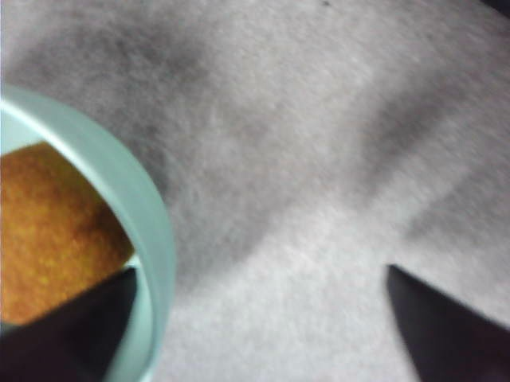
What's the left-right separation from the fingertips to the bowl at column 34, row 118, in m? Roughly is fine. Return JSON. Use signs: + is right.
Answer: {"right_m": -0.05}
